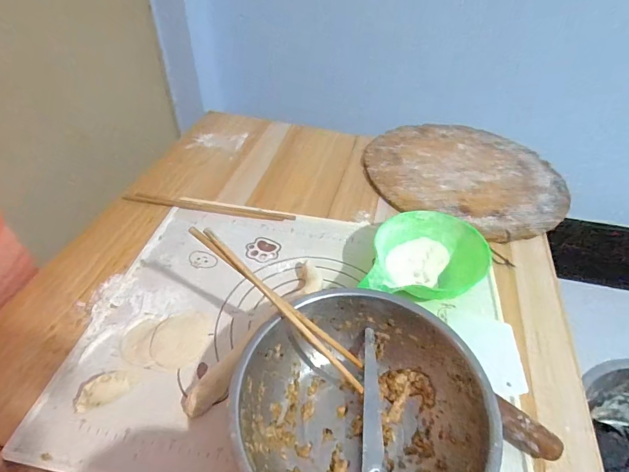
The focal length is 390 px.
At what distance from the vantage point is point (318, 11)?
3.656 feet

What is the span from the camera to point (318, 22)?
113.3 centimetres

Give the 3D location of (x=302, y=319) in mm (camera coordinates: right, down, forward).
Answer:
(-12, 86, 396)

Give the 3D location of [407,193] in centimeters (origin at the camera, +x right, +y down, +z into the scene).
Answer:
(16.1, -7.4, 67.0)

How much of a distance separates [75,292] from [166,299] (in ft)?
0.396

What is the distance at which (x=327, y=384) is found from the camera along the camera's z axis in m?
0.427

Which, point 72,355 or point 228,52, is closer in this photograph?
point 72,355

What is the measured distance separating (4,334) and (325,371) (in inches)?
14.99

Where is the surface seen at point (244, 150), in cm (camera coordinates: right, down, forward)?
(-13.9, -16.9, 76.4)

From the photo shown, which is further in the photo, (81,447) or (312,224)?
(312,224)

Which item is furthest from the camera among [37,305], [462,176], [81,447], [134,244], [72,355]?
[462,176]

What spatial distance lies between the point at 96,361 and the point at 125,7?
0.837m

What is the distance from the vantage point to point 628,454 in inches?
21.43

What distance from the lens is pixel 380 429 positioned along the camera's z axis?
1.233 feet

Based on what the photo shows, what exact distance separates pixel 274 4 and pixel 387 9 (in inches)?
12.54

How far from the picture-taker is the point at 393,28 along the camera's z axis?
1.086 metres

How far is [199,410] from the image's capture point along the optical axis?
0.393m

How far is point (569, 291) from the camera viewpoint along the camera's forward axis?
1663 mm

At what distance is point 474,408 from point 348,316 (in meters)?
0.155

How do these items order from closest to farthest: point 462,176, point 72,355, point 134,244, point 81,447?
point 81,447, point 72,355, point 134,244, point 462,176

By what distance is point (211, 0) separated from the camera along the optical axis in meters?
1.062

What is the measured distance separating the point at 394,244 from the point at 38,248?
515mm

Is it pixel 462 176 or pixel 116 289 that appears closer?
pixel 116 289
